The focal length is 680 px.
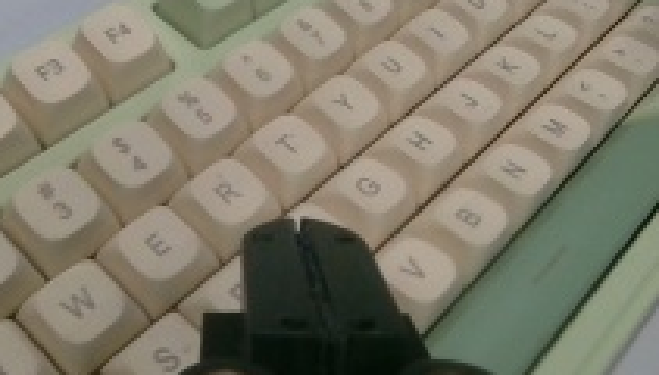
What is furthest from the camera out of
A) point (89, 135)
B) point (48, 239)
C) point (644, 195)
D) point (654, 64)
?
point (654, 64)

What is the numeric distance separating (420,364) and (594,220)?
0.095 meters

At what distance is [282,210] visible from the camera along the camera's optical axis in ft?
0.479

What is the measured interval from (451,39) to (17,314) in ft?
0.409

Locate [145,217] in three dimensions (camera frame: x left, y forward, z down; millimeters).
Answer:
(37, 131, 6)

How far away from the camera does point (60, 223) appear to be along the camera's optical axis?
123mm

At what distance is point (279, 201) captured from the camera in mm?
145

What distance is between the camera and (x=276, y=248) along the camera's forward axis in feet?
0.286

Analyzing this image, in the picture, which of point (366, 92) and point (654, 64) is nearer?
point (366, 92)

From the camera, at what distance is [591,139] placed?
171 mm

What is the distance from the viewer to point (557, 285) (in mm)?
143

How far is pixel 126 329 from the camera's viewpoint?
0.389ft

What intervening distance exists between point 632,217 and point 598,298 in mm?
23

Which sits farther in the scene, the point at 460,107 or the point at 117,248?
the point at 460,107

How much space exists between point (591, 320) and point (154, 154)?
9.5 centimetres

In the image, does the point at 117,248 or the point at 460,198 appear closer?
the point at 117,248

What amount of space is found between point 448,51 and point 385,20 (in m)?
0.018

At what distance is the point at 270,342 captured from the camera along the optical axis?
0.073m

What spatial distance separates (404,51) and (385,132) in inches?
0.91

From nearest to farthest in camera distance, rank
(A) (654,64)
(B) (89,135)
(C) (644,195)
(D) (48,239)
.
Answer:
(D) (48,239) < (B) (89,135) < (C) (644,195) < (A) (654,64)

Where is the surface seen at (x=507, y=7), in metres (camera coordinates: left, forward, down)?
(-0.047, 0.196, -0.048)

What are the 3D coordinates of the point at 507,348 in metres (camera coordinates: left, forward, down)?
(-0.033, 0.132, 0.031)

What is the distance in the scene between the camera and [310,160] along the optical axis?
0.148 metres
